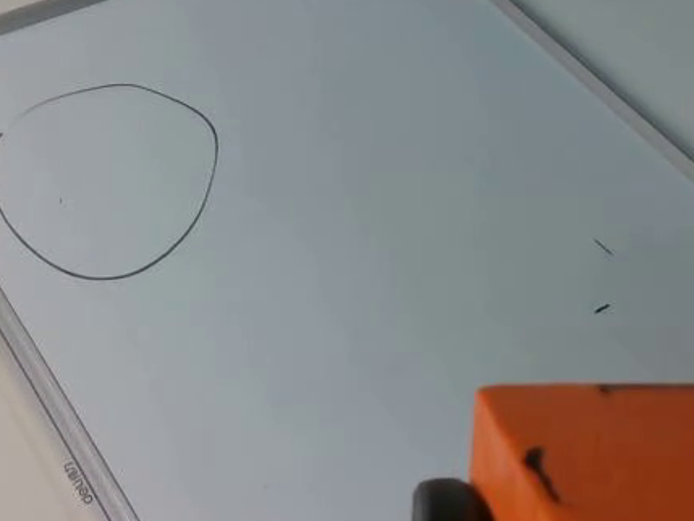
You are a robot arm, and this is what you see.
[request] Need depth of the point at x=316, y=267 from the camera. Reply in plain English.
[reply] In camera coordinates, the point at x=316, y=267 has a depth of 20.0 inches.
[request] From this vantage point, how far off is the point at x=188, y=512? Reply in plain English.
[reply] The picture puts the point at x=188, y=512 at a depth of 16.7 inches.
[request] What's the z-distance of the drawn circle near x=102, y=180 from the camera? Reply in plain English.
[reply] Relative to the camera, the drawn circle near x=102, y=180 sits at a depth of 20.8 inches.
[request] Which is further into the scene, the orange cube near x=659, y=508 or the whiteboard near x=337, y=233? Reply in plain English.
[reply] Of the orange cube near x=659, y=508 and the whiteboard near x=337, y=233, the more distant from the viewpoint is the whiteboard.
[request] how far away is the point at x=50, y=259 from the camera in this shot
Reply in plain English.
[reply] From the viewpoint of this photo, the point at x=50, y=259 is 19.5 inches away.
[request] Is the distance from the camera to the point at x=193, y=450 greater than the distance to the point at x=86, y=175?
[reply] no
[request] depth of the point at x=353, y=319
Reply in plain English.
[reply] The distance between the camera and the point at x=353, y=319 comes out to 19.3 inches.
